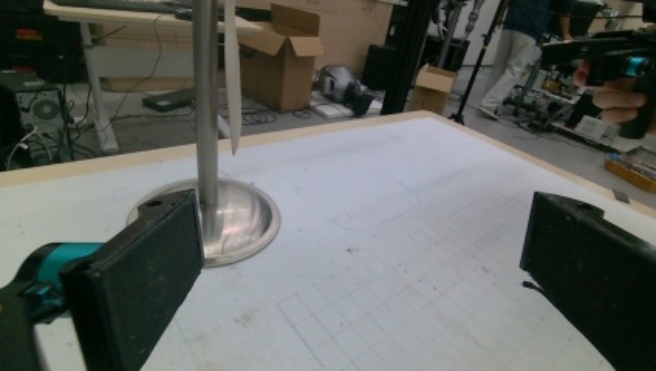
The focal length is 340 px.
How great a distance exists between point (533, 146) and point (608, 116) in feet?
9.174

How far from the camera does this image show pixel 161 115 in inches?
81.52

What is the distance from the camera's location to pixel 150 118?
6.574 ft

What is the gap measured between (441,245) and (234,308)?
0.233 metres

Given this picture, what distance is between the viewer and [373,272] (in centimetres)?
32.2

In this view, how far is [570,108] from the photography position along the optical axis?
125.85 inches

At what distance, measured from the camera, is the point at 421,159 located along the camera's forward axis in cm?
56.9

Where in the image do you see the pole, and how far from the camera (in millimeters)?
(206, 116), 291 millimeters

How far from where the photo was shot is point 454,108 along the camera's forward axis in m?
3.229

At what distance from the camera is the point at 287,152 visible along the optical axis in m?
0.511

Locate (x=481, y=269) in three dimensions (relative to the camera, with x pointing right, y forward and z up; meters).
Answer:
(0.162, 0.353, -0.089)

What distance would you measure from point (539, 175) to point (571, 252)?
0.620 m

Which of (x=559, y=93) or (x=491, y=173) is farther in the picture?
(x=559, y=93)

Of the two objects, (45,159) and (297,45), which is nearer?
(45,159)

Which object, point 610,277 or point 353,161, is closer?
point 610,277

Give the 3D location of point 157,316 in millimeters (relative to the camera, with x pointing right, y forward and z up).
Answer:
(-34, 66, -26)

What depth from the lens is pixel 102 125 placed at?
1.662 meters

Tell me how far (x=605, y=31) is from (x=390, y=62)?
10.003 ft
